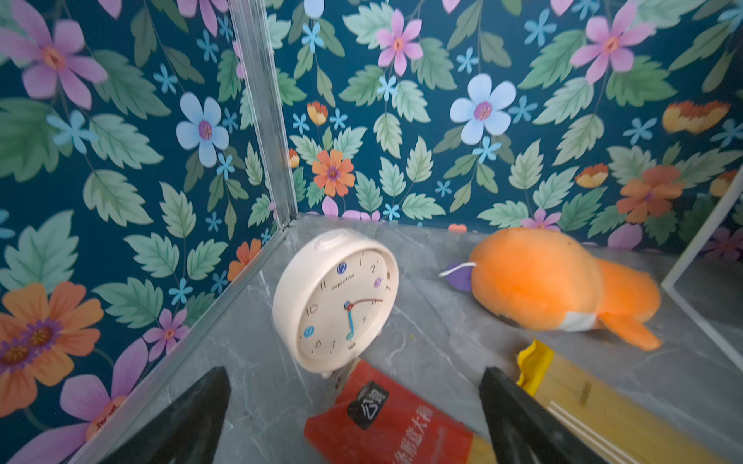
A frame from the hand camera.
With x counting up from the image's left edge, would assigning the orange plush whale's x to the cream clock by mistake give an x that is too large or too small? too large
From the camera's view, which side of the cream clock faces away from the orange plush whale, right or left, so a sideways reach there won't hit the orange plush whale? left
